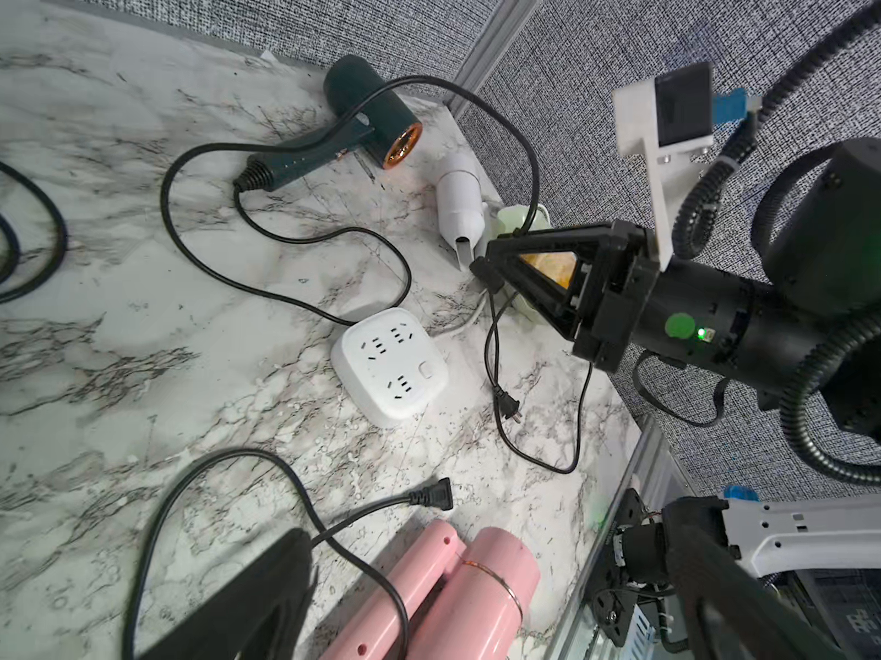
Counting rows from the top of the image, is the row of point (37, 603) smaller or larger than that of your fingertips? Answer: larger
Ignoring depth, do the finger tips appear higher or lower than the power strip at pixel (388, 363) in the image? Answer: lower
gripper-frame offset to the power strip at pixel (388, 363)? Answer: 9.1 centimeters left; 9.0 centimeters down; 23.6 centimeters forward
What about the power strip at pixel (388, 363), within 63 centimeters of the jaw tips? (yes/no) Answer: yes
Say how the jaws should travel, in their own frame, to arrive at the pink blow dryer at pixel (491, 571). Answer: 0.4 centimeters right; 20.2 centimeters down; 12.1 centimeters forward
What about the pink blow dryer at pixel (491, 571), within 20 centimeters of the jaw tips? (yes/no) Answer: no
